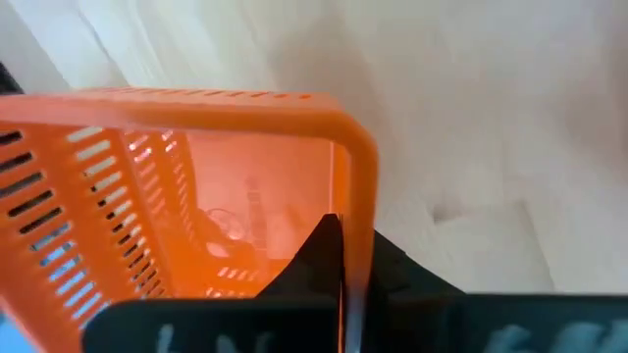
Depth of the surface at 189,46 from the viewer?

7.4 inches

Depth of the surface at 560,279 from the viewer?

6.8 inches

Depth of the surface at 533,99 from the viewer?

5.6 inches

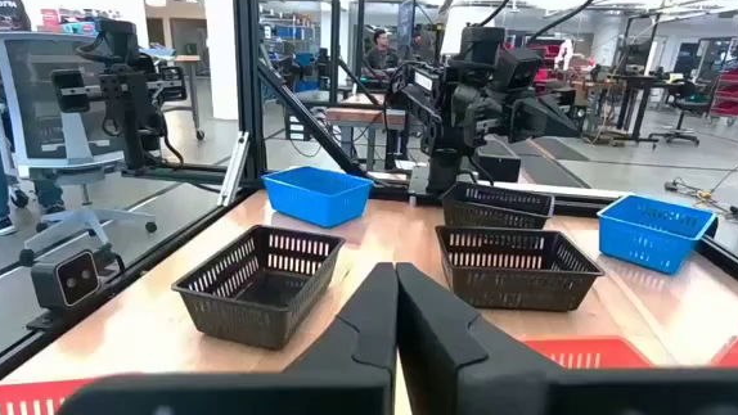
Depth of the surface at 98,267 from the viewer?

17.0 inches

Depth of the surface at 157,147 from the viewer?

34.8 inches

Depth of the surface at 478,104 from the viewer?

21.8 inches

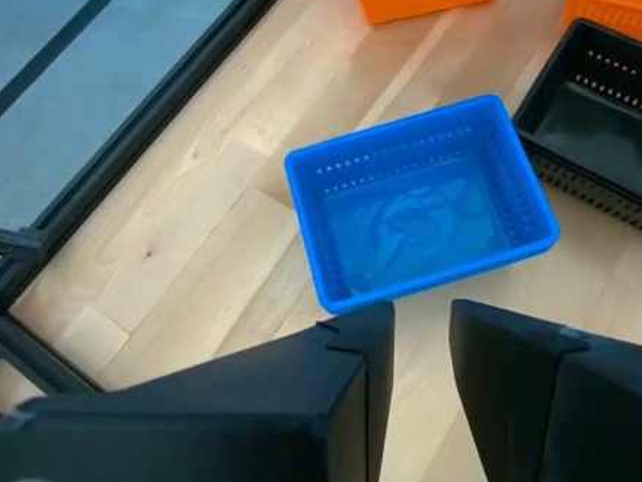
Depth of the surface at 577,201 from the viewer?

13.9 inches

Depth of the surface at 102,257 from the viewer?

16.0 inches

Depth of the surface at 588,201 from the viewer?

13.5 inches

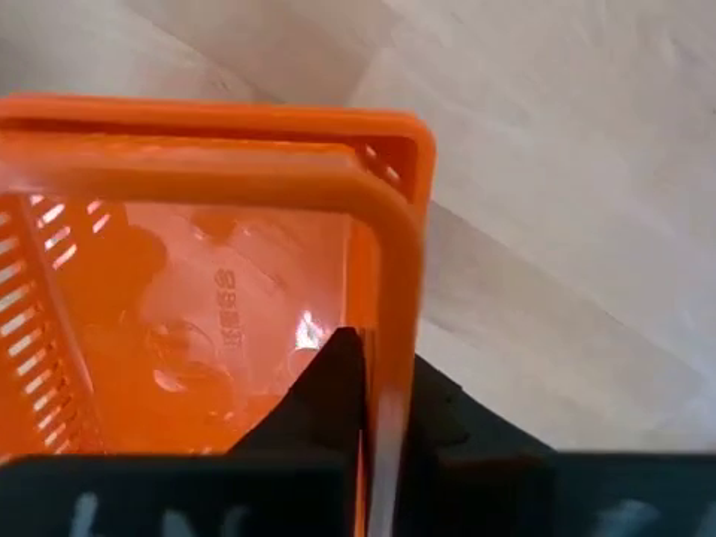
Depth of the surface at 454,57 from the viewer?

6.9 inches

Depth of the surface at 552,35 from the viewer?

6.8 inches

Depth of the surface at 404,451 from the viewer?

2.8 inches

